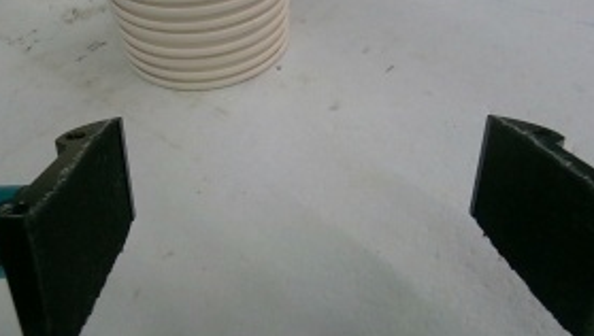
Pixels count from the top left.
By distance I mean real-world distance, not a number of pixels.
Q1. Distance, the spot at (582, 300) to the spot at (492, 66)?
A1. Around 0.130 m

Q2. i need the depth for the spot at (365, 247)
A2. Around 0.130 m

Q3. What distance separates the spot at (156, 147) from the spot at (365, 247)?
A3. Around 0.077 m

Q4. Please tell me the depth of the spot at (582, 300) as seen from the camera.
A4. Around 0.079 m

